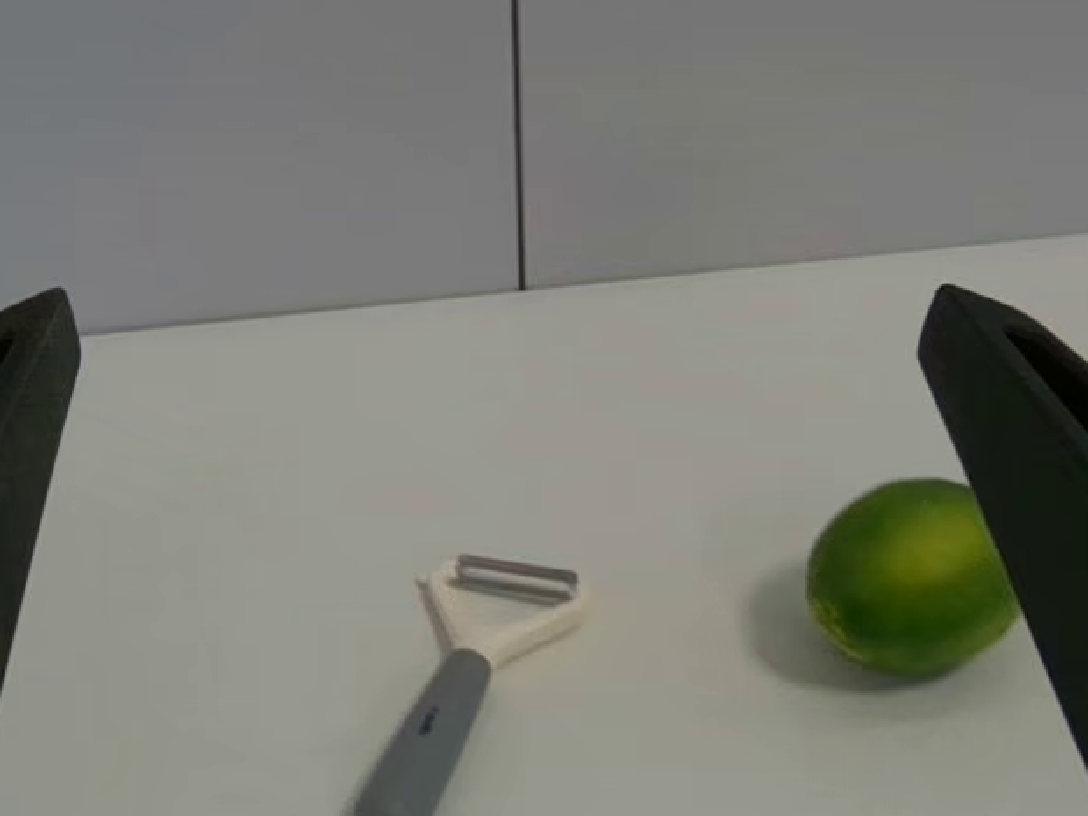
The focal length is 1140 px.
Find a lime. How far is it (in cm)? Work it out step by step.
Pixel: (915, 608)
Edge pixels: (867, 493), (941, 671)
Apparent size = sqrt((941 - 867)^2 + (671 - 493)^2) = 193 px
Physical size: about 6.5 cm
Depth = focal length * physical size / apparent size = 1140 * 6.5 / 193 = 38.4 cm
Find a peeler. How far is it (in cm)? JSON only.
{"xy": [416, 765], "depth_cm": 36.9}
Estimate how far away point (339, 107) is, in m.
0.627
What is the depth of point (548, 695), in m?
0.418
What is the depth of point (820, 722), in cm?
39.7
